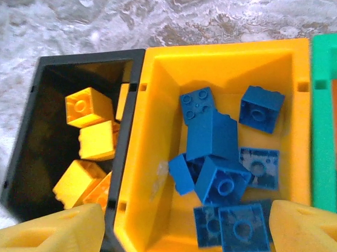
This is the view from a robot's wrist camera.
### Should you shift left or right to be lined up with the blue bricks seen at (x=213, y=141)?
right

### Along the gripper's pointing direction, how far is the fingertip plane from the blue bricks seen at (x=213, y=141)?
9.1 cm

